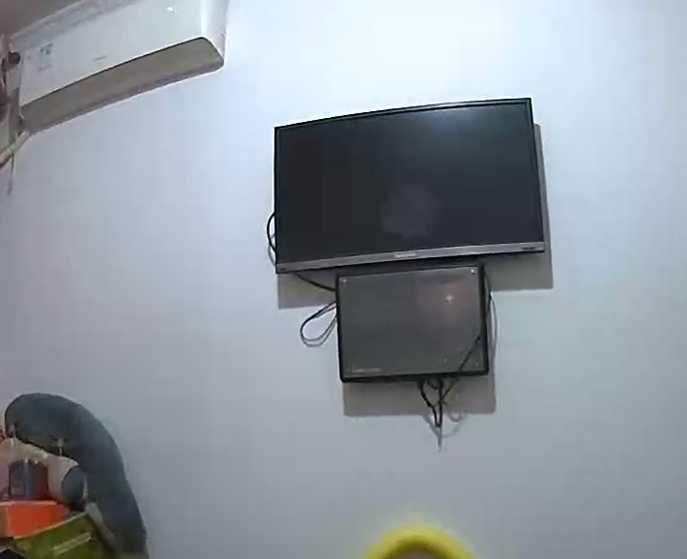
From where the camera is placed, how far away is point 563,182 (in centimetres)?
155.1

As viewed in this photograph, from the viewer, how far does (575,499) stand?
1.42 meters

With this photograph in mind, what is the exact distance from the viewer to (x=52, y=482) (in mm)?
1600

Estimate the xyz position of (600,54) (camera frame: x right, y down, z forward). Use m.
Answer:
(0.711, -0.705, 1.575)

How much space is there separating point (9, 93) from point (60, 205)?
27.25 inches

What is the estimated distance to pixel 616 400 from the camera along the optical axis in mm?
1426

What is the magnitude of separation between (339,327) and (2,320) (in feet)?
4.48

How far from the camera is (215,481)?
1.69 metres

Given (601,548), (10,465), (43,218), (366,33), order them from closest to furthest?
(601,548), (10,465), (366,33), (43,218)

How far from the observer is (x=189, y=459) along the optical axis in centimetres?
172.6

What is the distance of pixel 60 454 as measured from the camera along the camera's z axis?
165.8 cm

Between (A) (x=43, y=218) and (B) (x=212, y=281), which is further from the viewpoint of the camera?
(A) (x=43, y=218)

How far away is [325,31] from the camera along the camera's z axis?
1.81m

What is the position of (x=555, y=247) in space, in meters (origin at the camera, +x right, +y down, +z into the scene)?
(0.556, -0.101, 1.532)

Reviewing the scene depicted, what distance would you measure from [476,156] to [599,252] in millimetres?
416

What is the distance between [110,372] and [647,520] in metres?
1.69

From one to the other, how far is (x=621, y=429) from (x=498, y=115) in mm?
911

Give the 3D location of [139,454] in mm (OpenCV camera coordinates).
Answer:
(-663, 518, 1774)

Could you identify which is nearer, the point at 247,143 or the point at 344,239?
the point at 344,239

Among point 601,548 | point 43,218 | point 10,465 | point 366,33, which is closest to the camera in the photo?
point 601,548

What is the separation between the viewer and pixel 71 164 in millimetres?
2025

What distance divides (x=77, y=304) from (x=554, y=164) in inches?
61.43

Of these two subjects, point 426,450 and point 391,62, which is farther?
point 391,62
